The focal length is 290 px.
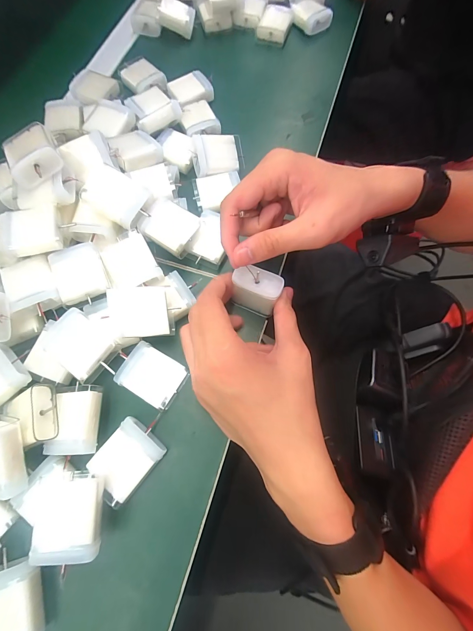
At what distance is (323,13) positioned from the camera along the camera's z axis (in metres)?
0.411

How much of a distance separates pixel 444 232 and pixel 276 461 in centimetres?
29.9

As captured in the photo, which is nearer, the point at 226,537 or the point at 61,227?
the point at 61,227

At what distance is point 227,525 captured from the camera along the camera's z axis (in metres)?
0.302

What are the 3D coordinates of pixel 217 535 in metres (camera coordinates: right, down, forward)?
(-0.020, 0.234, 0.298)

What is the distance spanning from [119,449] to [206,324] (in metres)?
0.121

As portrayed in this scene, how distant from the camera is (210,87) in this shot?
362 millimetres

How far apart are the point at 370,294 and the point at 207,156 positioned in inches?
11.18

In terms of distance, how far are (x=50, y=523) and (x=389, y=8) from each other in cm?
103.5

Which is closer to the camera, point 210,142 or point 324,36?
point 210,142

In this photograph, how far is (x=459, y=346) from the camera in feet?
1.162

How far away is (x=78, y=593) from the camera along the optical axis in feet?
0.637

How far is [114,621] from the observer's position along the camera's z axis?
19.1 centimetres

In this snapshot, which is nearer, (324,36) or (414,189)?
(414,189)

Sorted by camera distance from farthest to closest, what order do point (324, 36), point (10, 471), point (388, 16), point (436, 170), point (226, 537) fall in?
point (388, 16), point (324, 36), point (226, 537), point (436, 170), point (10, 471)

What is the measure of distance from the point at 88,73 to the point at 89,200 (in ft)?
0.749

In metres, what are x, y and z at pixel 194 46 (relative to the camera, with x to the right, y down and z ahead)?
(-0.063, -0.398, 0.427)

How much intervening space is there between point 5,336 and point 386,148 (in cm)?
83.7

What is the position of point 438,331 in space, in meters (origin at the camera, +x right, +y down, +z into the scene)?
(0.238, 0.020, 0.348)

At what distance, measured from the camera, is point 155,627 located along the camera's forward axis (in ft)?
0.626

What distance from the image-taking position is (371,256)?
0.281 m

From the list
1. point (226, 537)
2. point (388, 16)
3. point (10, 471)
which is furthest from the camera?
point (388, 16)

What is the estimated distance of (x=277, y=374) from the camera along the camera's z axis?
0.200 m
